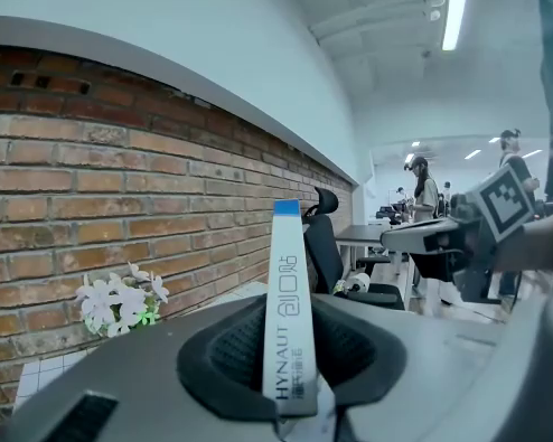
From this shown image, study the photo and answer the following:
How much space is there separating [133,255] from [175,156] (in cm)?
30.9

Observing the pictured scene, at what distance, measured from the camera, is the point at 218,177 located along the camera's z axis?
588 mm

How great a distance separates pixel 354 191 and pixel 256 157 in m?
2.259

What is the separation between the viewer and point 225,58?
39.6 cm

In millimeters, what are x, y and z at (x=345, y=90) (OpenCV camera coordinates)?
(1089, -2085, 2129)

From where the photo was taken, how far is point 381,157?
4.283m

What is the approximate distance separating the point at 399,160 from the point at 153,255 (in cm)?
555.9

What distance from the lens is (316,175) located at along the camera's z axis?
52.37 inches

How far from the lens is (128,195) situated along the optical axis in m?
0.352

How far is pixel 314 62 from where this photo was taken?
41.77 inches

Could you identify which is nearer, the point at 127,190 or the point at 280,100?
the point at 127,190

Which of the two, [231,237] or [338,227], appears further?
[338,227]

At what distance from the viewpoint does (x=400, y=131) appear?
2.093 metres

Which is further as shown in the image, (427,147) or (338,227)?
(427,147)

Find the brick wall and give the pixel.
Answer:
[57,182]

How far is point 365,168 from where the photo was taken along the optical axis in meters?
2.444

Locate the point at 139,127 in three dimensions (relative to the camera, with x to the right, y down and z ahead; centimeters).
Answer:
(-38.2, -25.4, 35.3)

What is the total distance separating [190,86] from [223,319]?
59.0 cm
